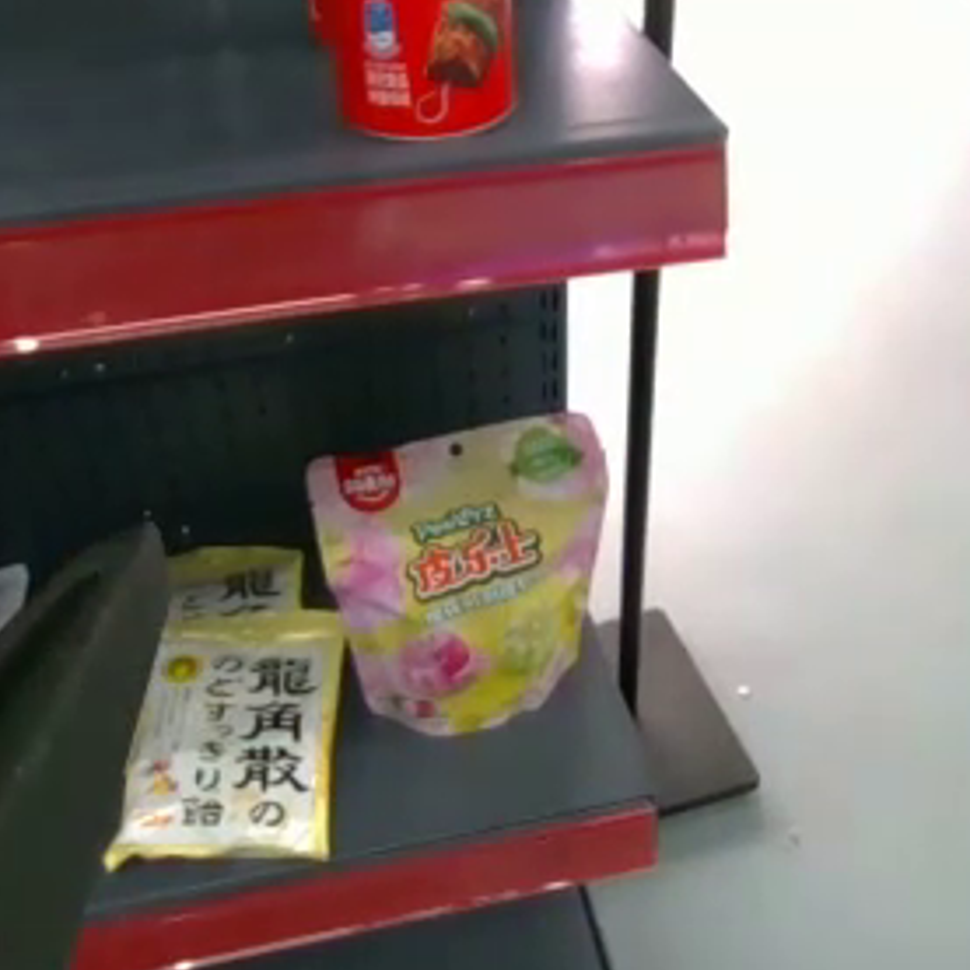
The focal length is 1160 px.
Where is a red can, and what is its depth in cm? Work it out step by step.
Location: (421, 43)
Opposite edges: (334, 57), (509, 57)
Span in the image = 509 - 334 = 175 px
Physical span ≈ 6.1 cm
Distance = focal length * physical span / span in the image = 1160 * 6.1 / 175 = 40.4 cm
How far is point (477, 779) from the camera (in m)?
0.739
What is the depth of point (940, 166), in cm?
252.7
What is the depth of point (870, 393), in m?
1.976
